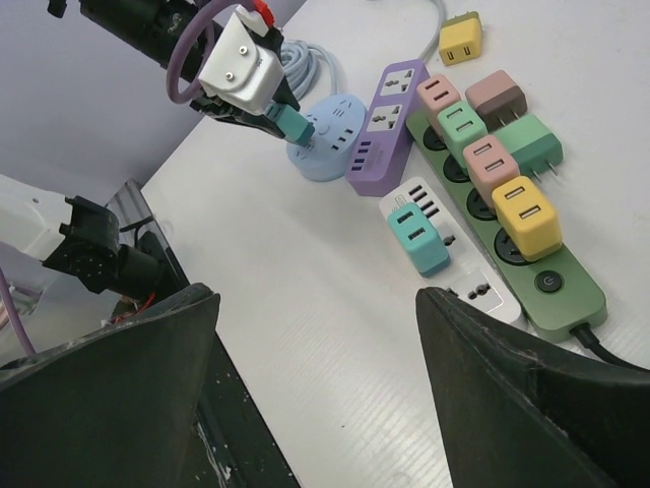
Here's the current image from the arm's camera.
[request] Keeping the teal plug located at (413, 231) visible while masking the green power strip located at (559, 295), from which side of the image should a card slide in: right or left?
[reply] right
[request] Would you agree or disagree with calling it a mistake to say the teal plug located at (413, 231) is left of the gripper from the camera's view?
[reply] agree
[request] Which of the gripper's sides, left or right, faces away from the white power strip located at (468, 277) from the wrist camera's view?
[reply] left
